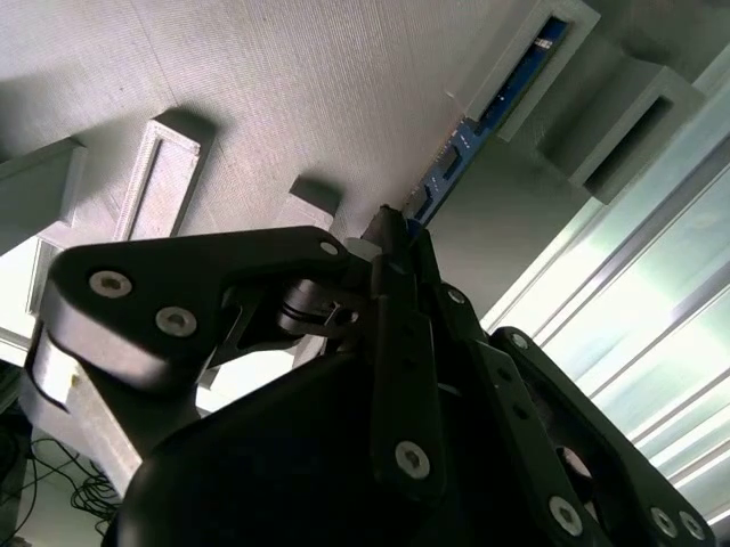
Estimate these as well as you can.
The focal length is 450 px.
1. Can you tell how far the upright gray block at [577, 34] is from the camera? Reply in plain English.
10.7 centimeters, roughly.
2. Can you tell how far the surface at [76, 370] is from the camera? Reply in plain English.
6.8 centimeters, roughly.
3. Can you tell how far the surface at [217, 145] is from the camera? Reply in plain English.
15.0 centimeters, roughly.
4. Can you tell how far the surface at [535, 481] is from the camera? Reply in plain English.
6.9 centimeters, roughly.
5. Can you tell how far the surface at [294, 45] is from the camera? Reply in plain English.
13.3 centimeters, roughly.
